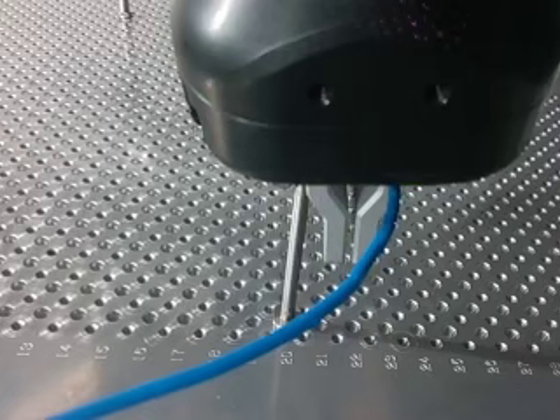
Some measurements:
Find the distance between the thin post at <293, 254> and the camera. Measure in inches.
10.9
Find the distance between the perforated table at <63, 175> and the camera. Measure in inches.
16.3
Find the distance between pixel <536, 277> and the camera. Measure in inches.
14.3
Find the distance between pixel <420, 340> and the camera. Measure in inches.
12.3
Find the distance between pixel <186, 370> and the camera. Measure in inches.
11.3
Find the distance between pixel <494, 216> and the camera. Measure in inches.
16.4
